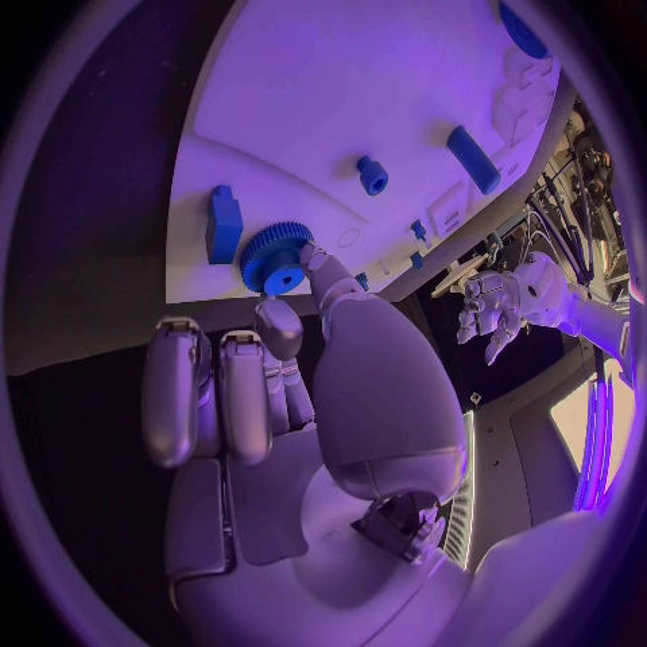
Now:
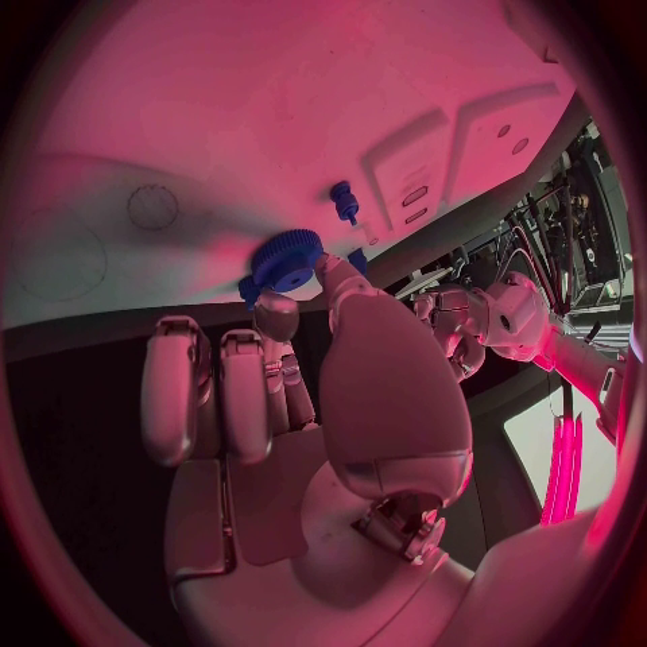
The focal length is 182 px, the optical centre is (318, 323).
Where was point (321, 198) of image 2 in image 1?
[407, 229]
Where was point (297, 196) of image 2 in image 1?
[398, 229]
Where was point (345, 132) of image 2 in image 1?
[423, 202]
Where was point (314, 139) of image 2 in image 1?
[412, 208]
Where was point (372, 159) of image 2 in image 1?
[432, 209]
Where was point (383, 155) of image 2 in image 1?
[436, 207]
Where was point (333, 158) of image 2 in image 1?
[416, 212]
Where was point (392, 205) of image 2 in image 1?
[439, 225]
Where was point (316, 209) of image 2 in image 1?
[403, 234]
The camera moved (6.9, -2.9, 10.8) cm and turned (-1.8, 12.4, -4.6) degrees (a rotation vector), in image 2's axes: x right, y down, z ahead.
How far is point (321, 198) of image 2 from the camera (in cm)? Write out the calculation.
Match in image 1: (407, 229)
Lens distortion: too large to triangulate
Depth ≈ 10.2 cm
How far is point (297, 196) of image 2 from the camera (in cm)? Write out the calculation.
Match in image 1: (398, 229)
Lens distortion: too large to triangulate
Depth ≈ 9.3 cm
